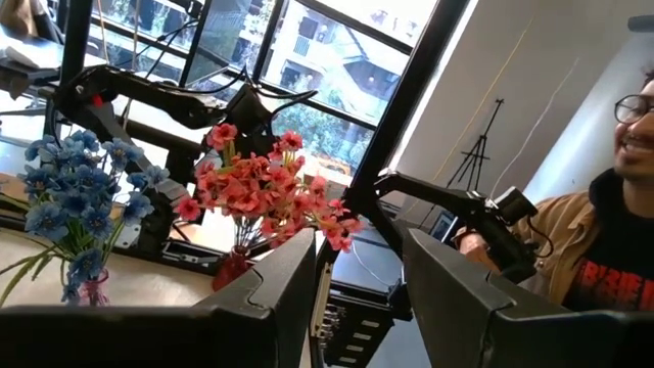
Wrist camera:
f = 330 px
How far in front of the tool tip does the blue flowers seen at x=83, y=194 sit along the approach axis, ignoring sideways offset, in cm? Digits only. 22.7
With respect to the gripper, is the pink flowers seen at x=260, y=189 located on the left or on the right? left
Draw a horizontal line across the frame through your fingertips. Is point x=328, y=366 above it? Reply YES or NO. NO
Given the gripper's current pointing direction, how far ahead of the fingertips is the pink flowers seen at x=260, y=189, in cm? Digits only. 34.7
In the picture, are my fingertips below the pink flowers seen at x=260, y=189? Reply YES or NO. YES
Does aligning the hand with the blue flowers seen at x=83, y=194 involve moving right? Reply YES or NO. NO
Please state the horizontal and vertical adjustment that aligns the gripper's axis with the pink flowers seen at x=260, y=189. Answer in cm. left 11.2, down 10.9
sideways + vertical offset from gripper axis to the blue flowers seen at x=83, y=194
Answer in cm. left 27.4, down 7.1
